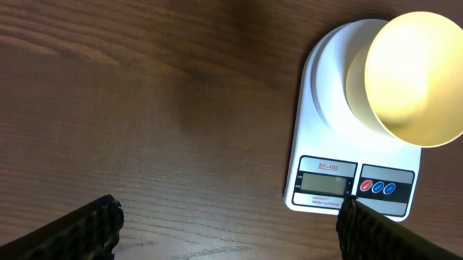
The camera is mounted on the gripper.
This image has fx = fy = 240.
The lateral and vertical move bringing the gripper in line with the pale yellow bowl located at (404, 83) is 7 in to the right and 0 in up.
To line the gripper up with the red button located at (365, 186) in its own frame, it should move 6 in to the right and 4 in down.
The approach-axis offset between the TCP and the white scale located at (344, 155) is 6 in.
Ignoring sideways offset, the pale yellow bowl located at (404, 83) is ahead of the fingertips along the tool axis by 7 in.
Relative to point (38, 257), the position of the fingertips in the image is higher.
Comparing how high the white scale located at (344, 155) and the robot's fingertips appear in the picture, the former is higher.
